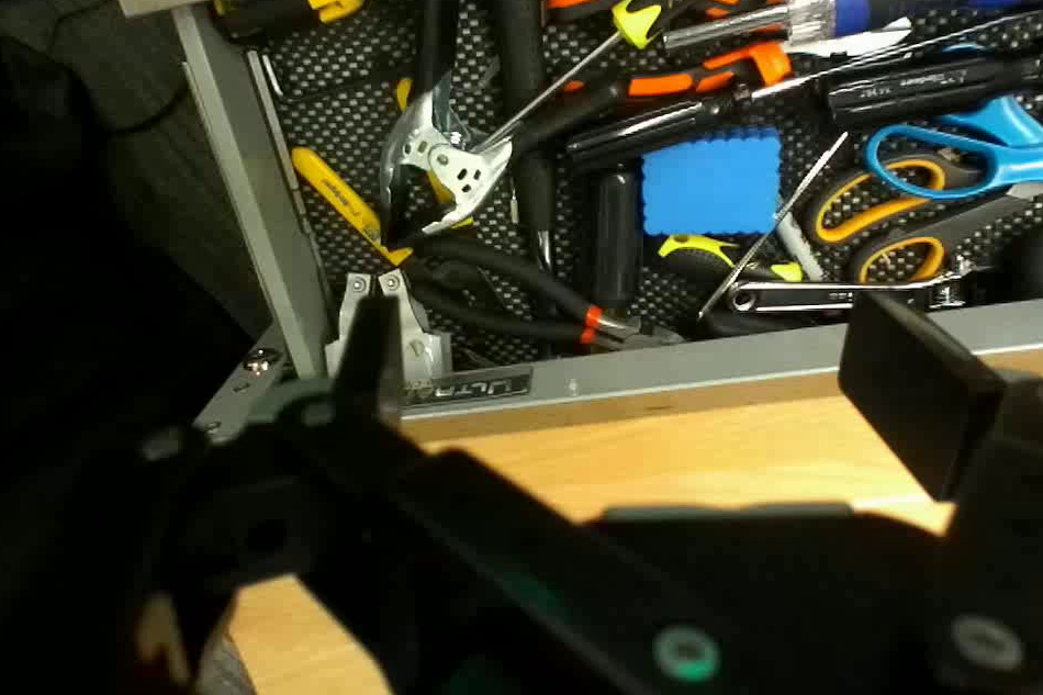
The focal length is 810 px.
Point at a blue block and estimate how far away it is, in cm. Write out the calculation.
Position in the image: (713, 180)
Edge pixels: (641, 181), (780, 181)
Apparent span = 780 - 641 = 139 px
Actual span ~ 6.4 cm
Distance = focal length * actual span / apparent span = 810 * 6.4 / 139 = 37.3 cm
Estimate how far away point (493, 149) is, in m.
0.382
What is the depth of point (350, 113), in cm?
41.6
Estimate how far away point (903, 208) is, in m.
0.403
